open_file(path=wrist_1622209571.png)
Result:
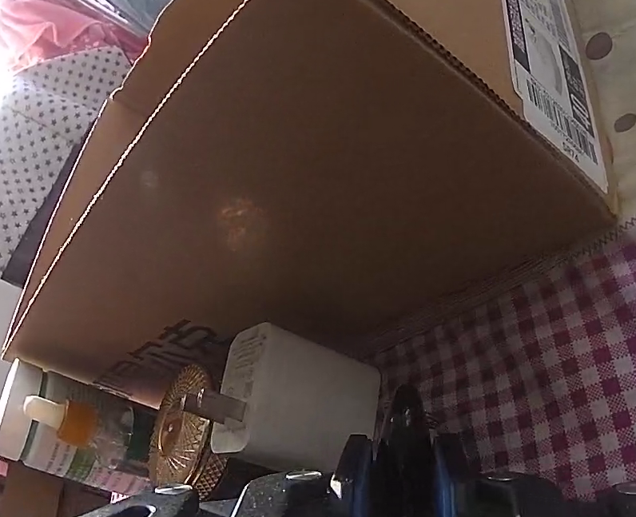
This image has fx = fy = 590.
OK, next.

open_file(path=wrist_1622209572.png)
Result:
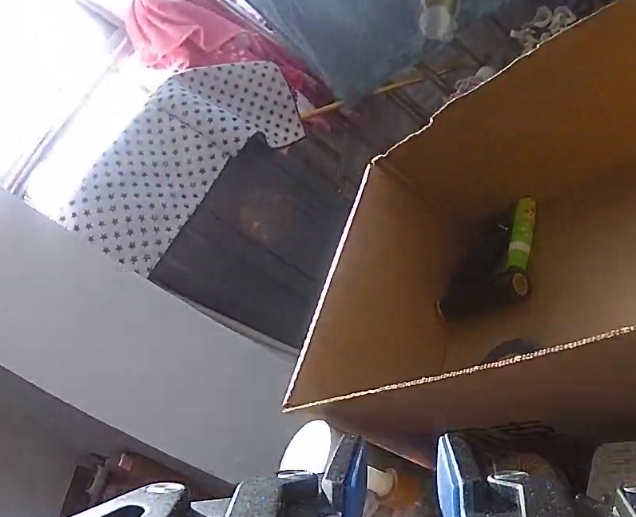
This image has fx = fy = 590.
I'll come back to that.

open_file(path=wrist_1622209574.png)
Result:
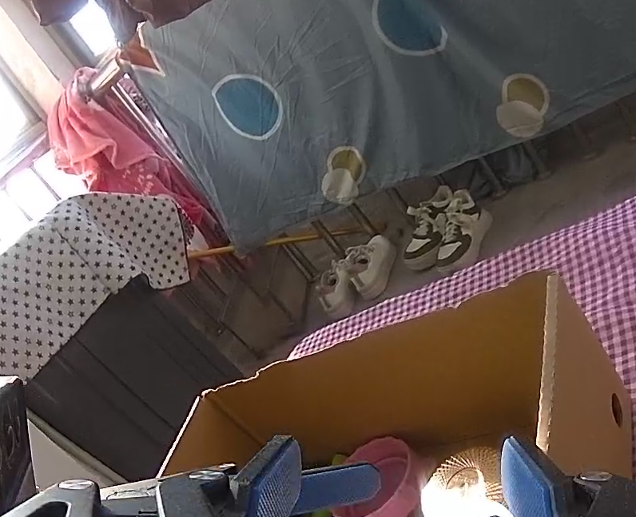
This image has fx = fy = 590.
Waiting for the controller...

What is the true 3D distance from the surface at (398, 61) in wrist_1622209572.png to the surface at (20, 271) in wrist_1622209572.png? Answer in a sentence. distance from the surface at (398, 61) in wrist_1622209572.png to the surface at (20, 271) in wrist_1622209572.png is roughly 125.2 cm
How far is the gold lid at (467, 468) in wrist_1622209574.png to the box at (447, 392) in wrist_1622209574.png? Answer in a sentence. Between the gold lid at (467, 468) in wrist_1622209574.png and the box at (447, 392) in wrist_1622209574.png, the distance is 6.1 cm.
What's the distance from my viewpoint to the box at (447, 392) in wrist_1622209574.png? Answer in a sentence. The box at (447, 392) in wrist_1622209574.png appears at a camera distance of 35.4 cm.
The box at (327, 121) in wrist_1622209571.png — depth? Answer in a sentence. The camera sees the box at (327, 121) in wrist_1622209571.png at a depth of 12.6 cm.
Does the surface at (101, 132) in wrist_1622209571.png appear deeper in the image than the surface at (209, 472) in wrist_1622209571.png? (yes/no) yes
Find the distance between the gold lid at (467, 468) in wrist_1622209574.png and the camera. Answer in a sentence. The gold lid at (467, 468) in wrist_1622209574.png lies at roughly 30.2 cm from the camera.
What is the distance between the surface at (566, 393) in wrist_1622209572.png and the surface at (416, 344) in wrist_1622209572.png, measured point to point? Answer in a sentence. The distance from the surface at (566, 393) in wrist_1622209572.png to the surface at (416, 344) in wrist_1622209572.png is 19.9 cm.
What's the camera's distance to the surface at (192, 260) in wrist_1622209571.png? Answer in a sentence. The range from the camera to the surface at (192, 260) in wrist_1622209571.png is 18.2 cm.
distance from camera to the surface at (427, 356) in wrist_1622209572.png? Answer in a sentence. Relative to the camera, the surface at (427, 356) in wrist_1622209572.png sits at a depth of 41.6 cm.
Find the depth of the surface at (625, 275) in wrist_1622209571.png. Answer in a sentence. The camera is separated from the surface at (625, 275) in wrist_1622209571.png by 13.6 cm.
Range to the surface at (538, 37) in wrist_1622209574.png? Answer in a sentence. From the lens, the surface at (538, 37) in wrist_1622209574.png is about 128.7 cm away.
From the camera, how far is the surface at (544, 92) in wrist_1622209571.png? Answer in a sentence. The surface at (544, 92) in wrist_1622209571.png appears at a camera distance of 13.7 cm.
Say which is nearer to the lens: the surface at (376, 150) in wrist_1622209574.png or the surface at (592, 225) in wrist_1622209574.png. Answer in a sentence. The nearer to the camera, of the surface at (376, 150) in wrist_1622209574.png and the surface at (592, 225) in wrist_1622209574.png, is the surface at (592, 225) in wrist_1622209574.png.
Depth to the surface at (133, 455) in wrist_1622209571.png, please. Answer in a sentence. As far as I can tell, the surface at (133, 455) in wrist_1622209571.png is 24.8 cm from the camera.
